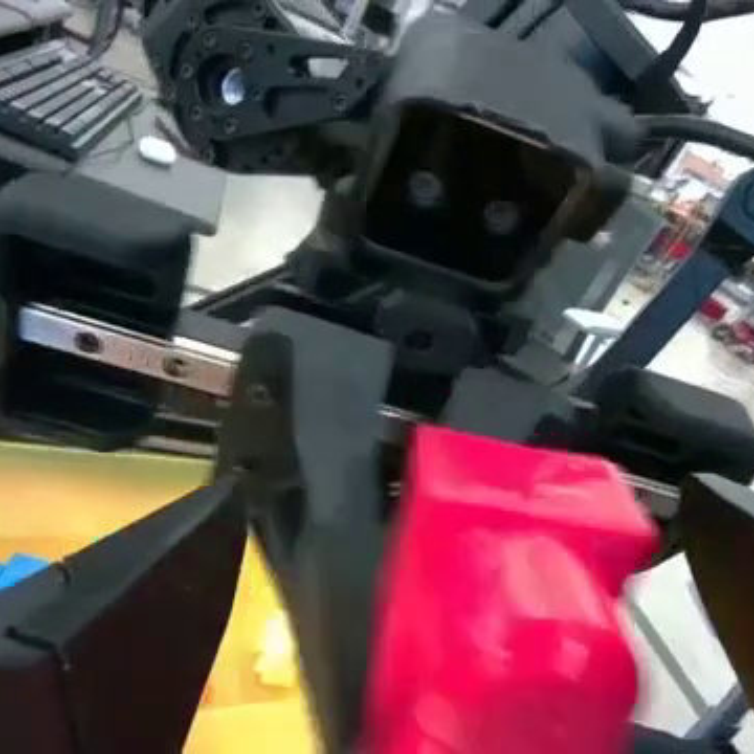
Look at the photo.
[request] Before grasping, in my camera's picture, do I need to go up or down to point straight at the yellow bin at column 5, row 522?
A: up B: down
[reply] B
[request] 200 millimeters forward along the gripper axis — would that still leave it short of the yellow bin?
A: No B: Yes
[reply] B
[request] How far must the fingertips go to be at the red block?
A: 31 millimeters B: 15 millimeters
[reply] A
